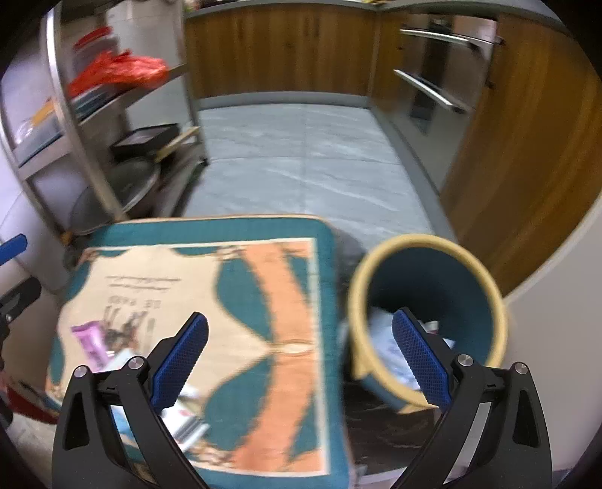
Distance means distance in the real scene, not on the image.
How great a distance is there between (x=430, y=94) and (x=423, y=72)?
0.627ft

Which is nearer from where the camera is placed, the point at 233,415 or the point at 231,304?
the point at 233,415

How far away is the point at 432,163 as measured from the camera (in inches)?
25.90

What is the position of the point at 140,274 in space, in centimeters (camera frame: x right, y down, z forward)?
(-27.0, 4.2, 31.9)

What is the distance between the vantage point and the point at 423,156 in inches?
28.15

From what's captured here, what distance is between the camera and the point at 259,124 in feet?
3.732

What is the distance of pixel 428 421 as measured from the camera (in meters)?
0.359

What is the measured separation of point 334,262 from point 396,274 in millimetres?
115

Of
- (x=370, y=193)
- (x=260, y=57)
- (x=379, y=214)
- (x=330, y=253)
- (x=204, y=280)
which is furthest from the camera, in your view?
(x=260, y=57)

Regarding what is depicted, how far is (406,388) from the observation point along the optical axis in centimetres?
20.3

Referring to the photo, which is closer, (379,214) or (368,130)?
(379,214)

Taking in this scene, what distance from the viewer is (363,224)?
2.310 ft

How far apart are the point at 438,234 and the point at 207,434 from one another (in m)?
0.764

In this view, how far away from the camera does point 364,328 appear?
248 millimetres

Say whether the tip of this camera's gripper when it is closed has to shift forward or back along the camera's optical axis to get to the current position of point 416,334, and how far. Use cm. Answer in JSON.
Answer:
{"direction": "back", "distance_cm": 4.5}

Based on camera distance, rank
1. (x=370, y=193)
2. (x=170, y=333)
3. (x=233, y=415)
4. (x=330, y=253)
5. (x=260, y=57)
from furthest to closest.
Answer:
(x=260, y=57) > (x=370, y=193) > (x=330, y=253) > (x=170, y=333) > (x=233, y=415)

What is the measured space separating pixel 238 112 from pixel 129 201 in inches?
45.32

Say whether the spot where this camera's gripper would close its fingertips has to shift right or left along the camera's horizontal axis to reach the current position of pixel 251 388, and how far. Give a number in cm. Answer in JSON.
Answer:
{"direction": "left", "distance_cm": 6.0}

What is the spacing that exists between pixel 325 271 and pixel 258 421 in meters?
0.221

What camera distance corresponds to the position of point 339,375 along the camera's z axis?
0.812 feet

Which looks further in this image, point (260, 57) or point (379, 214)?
point (260, 57)

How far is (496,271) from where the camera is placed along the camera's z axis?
14.86 inches

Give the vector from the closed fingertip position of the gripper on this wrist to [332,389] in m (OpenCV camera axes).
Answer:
(0.034, 0.125, 0.102)

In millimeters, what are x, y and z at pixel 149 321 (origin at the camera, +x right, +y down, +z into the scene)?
(-223, 106, 274)

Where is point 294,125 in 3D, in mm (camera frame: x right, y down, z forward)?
(-38, -666, 1127)

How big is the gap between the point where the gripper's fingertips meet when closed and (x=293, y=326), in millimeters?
163

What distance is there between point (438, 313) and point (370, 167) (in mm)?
695
